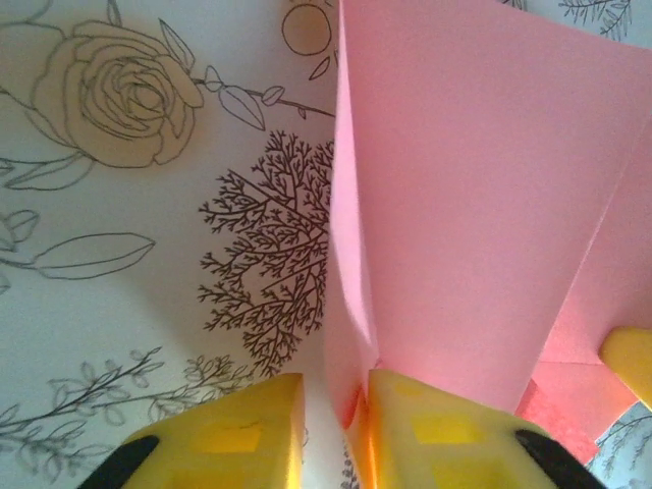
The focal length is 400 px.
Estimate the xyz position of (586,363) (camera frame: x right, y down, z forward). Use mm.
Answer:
(100, 46, 153)

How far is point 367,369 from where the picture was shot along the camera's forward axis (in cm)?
11.2

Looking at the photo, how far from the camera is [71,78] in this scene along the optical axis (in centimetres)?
7.1

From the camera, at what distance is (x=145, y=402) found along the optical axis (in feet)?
0.279

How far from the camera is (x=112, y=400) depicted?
0.082 meters

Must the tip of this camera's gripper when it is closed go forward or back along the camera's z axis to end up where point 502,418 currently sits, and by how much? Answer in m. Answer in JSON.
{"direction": "back", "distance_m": 0.026}

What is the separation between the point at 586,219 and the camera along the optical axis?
13.0 centimetres

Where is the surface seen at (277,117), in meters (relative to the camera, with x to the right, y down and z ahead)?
(-0.012, -0.029, 0.091)

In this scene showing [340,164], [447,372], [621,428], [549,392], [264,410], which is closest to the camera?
[264,410]

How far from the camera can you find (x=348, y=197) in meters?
0.104

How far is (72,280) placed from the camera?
75 millimetres

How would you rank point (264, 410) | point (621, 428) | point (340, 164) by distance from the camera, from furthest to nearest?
point (621, 428) → point (340, 164) → point (264, 410)

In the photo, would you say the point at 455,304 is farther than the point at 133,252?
Yes

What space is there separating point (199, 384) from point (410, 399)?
1.88 inches

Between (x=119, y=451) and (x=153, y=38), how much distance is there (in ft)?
0.241

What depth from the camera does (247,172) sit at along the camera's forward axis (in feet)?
0.292

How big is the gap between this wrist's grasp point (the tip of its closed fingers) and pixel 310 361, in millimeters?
13

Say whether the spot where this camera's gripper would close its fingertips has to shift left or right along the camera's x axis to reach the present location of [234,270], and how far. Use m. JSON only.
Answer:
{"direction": "left", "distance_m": 0.023}

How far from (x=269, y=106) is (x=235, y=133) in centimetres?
1.0

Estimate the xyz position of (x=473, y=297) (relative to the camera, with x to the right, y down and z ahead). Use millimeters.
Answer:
(44, 16, 121)

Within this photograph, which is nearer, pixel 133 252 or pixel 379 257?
pixel 133 252

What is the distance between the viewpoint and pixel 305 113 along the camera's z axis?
94mm

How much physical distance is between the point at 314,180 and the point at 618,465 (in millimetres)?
238

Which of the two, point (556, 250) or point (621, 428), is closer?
point (556, 250)

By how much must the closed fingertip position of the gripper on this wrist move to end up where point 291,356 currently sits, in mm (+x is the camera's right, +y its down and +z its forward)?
(-11, -6, 8)

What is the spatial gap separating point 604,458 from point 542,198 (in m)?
0.167

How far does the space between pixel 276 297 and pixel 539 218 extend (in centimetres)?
8.6
